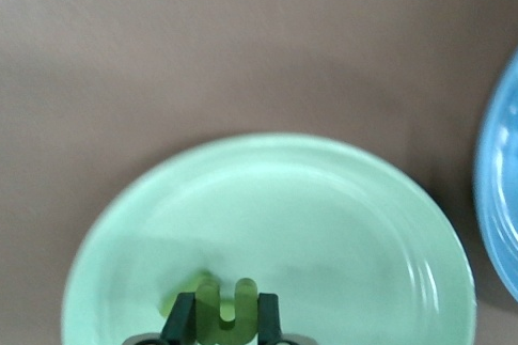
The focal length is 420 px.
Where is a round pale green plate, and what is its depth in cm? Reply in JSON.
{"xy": [307, 215], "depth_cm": 20.7}
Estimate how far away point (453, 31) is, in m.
0.197
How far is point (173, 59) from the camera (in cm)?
19.2
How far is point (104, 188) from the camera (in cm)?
20.4
